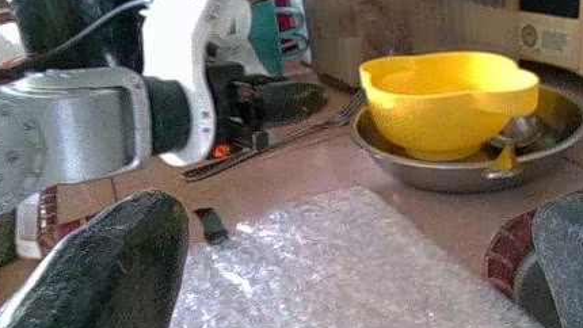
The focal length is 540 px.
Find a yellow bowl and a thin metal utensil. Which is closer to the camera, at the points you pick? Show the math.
Yellow bowl: pixel (438, 103), depth ~ 35.4 cm
Thin metal utensil: pixel (338, 122), depth ~ 49.1 cm
Comparison: 35.4 < 49.1
Answer: yellow bowl
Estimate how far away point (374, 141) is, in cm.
39.9
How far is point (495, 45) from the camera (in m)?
0.496
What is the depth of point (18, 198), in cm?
26.0
